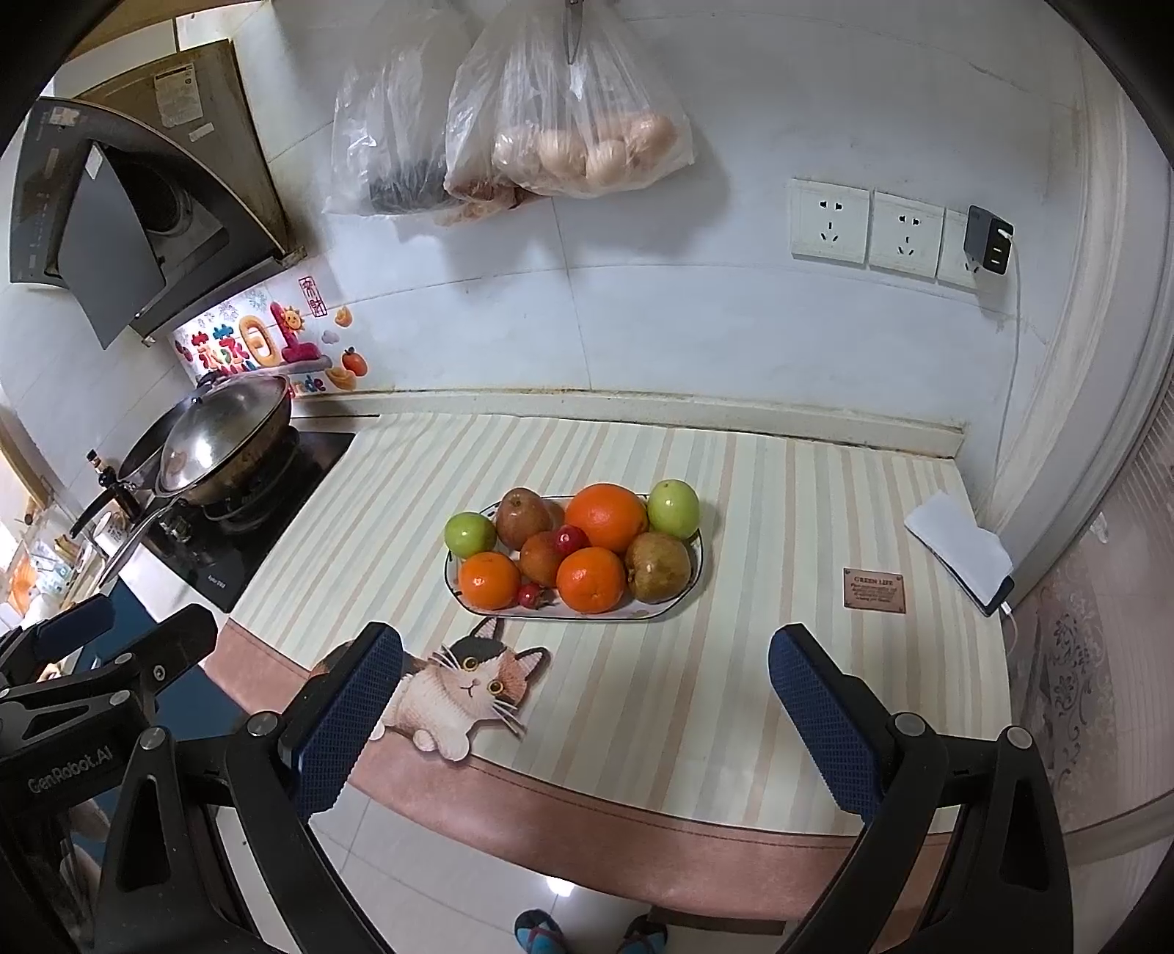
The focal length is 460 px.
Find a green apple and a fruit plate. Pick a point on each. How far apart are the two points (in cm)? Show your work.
Green apple: at (674, 508), depth ≈ 43.0 cm
Fruit plate: at (629, 610), depth ≈ 42.4 cm
Offset in the image plane ≈ 10.7 cm
Depth offset = 43.0 - 42.4 = 0.6 cm
Straight-line distance = sqrt(offset in the image plane^2 + depth offset^2) = sqrt(10.7^2 + 0.6^2) = 10.7 cm
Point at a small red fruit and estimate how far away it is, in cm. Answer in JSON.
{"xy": [569, 538], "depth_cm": 42.4}
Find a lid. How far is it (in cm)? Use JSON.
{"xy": [221, 419], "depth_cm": 55.5}
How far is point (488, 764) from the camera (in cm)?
35.3
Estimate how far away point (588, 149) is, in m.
0.32
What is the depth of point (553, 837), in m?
0.30
